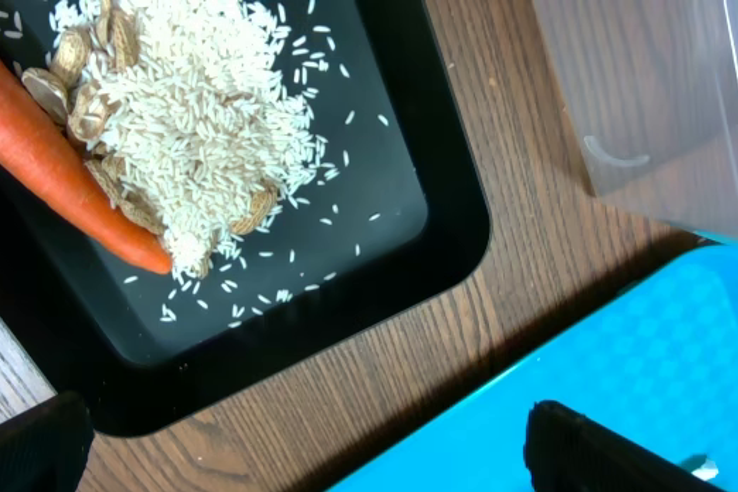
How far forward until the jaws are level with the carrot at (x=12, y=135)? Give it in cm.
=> 9.3 cm
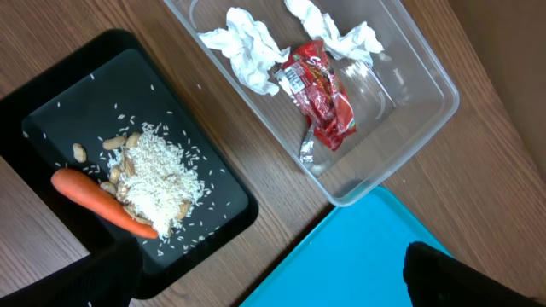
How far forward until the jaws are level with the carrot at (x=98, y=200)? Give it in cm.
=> 19.1 cm
